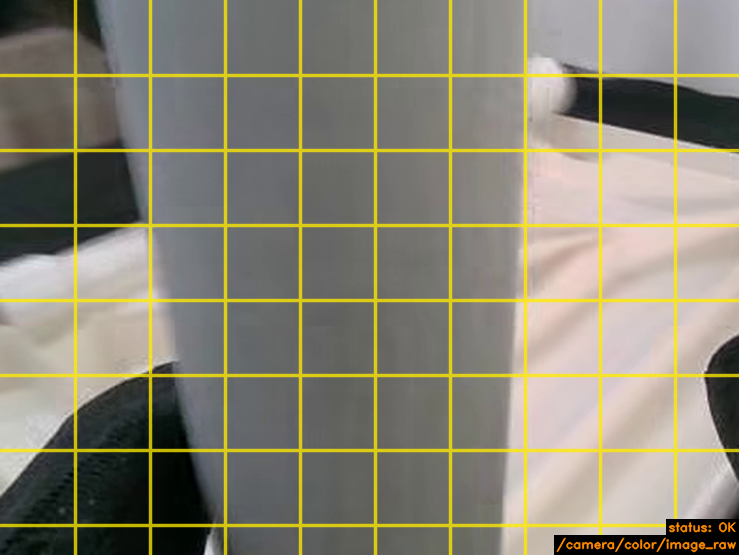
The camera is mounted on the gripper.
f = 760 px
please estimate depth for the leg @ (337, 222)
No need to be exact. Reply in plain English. It's 0.06 m away.
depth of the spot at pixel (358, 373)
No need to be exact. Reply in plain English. Approximately 0.06 m.
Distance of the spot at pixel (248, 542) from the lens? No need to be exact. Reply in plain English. About 0.07 m from the camera.
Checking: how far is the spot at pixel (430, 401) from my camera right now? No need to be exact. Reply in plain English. Estimated at 0.06 m.
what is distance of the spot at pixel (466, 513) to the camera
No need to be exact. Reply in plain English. 0.07 m, roughly.
